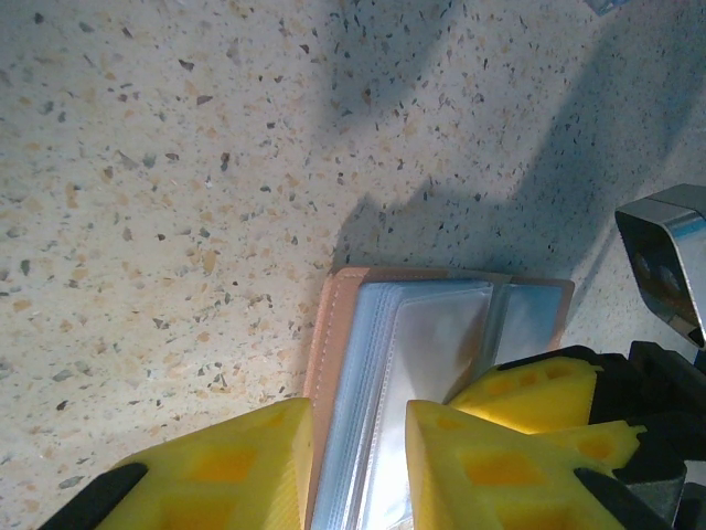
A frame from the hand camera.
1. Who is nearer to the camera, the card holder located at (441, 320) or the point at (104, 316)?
the point at (104, 316)
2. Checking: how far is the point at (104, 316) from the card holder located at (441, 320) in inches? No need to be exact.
4 in
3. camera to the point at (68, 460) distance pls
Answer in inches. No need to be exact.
4 in
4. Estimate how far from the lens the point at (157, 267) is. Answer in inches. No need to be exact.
4 in
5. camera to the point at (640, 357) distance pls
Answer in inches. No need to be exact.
7 in
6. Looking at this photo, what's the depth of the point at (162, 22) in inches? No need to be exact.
3 in
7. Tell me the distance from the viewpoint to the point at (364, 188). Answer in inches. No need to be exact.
5 in
